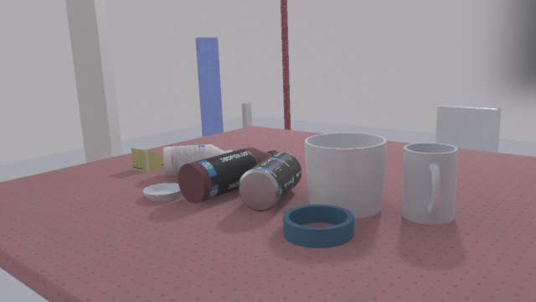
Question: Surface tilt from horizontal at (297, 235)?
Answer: 90 degrees

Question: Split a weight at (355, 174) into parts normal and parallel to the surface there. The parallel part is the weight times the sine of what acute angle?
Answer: 88 degrees

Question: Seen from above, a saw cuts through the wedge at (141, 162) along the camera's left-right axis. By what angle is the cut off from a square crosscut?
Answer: 36 degrees

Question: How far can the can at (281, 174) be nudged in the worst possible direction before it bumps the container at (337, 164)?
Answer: 2.9 centimeters

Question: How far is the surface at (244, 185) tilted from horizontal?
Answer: 89 degrees

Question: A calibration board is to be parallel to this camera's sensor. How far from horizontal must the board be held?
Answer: 77 degrees

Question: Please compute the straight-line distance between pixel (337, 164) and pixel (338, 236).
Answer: 11.0 centimeters

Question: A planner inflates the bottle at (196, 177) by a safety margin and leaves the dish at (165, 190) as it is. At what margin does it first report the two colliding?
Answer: 0.6 centimeters

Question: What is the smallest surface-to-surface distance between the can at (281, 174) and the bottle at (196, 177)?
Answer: 1.1 centimeters

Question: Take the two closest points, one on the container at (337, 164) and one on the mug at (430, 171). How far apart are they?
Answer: 2.6 centimeters

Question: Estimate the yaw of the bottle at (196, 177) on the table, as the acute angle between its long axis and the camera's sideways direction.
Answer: 49 degrees

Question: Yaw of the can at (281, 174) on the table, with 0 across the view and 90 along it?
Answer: 69 degrees

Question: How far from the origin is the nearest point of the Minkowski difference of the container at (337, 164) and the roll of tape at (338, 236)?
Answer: 1.2 centimeters

